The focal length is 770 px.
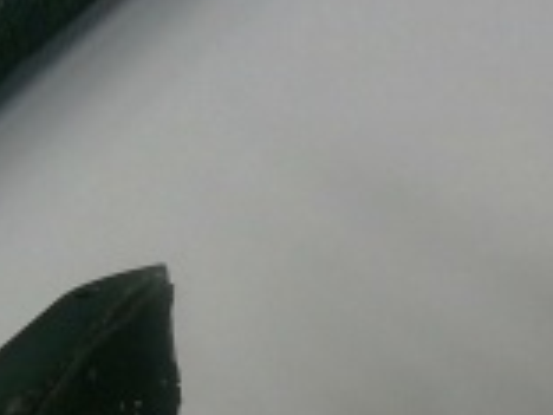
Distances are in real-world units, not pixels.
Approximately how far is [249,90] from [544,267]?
119mm

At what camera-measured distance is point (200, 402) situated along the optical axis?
20.7cm

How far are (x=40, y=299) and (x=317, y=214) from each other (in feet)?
0.283

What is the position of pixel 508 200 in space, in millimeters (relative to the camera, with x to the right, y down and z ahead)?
(67, -2, 217)

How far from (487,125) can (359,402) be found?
96 mm

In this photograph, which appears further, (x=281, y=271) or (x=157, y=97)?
(x=157, y=97)

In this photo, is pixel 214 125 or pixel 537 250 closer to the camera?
pixel 537 250

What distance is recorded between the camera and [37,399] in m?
0.070

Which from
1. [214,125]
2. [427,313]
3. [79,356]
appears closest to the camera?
[79,356]

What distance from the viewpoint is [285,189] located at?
24.1 cm

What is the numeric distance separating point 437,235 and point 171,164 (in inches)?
3.63

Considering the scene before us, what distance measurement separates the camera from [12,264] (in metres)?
0.253

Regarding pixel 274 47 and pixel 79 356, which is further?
pixel 274 47

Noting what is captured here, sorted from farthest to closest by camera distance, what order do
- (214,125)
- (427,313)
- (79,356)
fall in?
(214,125)
(427,313)
(79,356)

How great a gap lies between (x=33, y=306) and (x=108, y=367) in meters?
0.169

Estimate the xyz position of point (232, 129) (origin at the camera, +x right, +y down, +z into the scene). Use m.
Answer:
(-0.013, -0.025, 0.262)

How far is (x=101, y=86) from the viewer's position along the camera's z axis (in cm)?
29.0

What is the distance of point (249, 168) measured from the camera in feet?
0.820

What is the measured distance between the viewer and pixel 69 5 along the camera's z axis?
30.5 centimetres

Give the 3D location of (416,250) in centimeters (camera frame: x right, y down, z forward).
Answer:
(4.0, 1.2, 21.6)

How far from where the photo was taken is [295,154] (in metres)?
0.248

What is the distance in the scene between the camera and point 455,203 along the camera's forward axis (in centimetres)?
22.1

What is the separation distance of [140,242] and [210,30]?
0.299 ft
